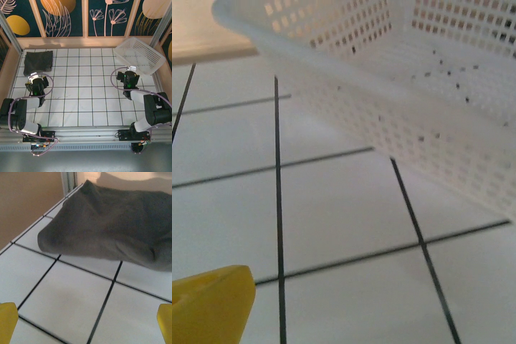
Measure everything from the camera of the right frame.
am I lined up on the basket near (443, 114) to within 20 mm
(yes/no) No.
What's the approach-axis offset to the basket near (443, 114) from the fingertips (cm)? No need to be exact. Something like 7 cm.
